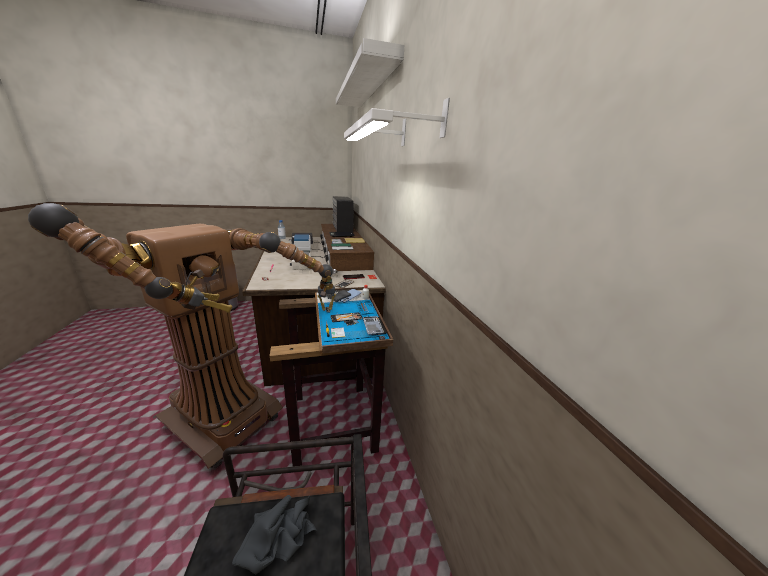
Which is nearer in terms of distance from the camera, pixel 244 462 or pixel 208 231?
pixel 208 231

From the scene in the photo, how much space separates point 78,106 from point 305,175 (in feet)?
6.03

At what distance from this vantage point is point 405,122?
54.03 inches

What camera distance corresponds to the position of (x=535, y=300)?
0.64 meters

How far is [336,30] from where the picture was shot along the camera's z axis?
2466mm

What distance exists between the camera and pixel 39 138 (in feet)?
7.63

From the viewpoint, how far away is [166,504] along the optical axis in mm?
1299

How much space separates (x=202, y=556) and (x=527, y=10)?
5.194 ft

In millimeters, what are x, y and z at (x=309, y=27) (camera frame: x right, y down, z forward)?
(-649, -2269, 2440)

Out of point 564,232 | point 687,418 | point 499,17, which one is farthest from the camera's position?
point 499,17

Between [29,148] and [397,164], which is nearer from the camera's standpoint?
[397,164]

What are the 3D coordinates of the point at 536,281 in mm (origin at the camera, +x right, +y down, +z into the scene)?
(345, -15, 633)

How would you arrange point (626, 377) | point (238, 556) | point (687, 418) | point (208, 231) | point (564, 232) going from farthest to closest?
point (208, 231) → point (238, 556) → point (564, 232) → point (626, 377) → point (687, 418)

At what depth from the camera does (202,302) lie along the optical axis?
99.7cm

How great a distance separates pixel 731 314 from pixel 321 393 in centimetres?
199.5

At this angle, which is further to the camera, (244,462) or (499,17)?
(244,462)

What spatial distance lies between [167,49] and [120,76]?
44.4 centimetres

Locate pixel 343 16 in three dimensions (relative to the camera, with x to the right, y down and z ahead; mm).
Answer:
(-323, -2165, 2234)

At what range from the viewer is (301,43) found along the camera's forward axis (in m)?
2.52

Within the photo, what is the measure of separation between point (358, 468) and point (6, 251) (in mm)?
3135

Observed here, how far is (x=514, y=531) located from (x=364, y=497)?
1.390 feet

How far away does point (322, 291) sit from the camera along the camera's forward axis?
4.595ft

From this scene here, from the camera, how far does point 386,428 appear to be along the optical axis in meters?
1.75
